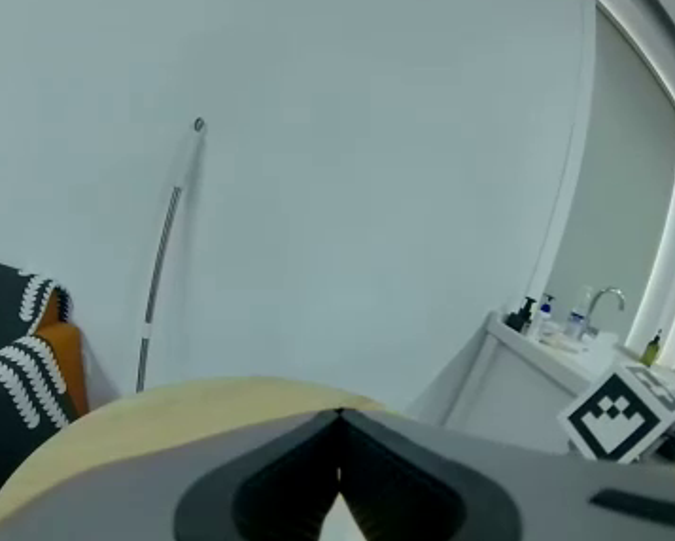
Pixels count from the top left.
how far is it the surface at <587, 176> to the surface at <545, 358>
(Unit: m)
0.880 m

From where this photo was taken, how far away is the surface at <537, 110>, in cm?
75.8 cm

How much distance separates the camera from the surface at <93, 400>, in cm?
72.7 cm

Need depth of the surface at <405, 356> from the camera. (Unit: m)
0.890 m

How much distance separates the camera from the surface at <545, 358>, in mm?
684 mm

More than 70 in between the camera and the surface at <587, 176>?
nope

